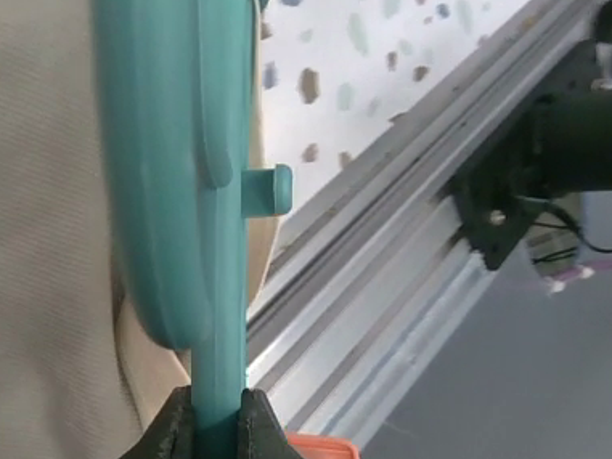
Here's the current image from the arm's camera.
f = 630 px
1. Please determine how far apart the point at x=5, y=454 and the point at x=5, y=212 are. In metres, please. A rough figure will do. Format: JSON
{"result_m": 0.08}
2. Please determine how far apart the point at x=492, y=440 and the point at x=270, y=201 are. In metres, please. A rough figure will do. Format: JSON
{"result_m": 0.35}
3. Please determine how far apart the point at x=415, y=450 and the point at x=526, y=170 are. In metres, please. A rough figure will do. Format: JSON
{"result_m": 0.19}
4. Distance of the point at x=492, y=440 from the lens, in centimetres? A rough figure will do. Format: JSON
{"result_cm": 41}
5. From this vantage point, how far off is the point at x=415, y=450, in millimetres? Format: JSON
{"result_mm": 356}
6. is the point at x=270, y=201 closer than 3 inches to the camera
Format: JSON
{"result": false}
